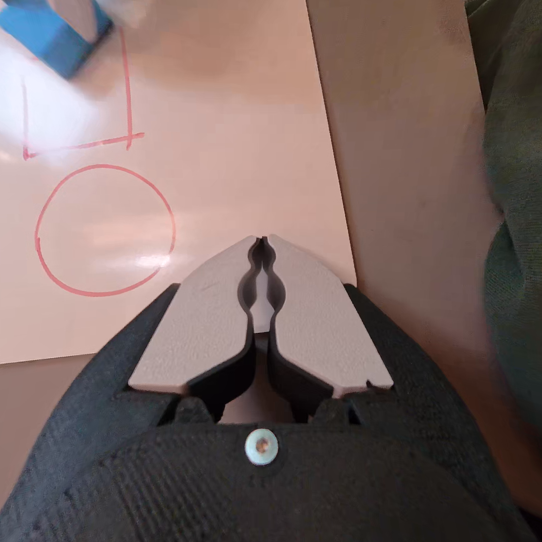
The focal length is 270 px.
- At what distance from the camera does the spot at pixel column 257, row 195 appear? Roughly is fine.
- 6 in.
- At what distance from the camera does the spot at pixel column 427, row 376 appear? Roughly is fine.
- 3 in.
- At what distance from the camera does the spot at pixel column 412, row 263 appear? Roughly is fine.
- 5 in.
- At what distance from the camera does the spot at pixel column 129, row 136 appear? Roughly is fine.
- 6 in.
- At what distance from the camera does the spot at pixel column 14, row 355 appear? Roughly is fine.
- 6 in.
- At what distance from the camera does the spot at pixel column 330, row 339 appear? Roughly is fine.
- 3 in.
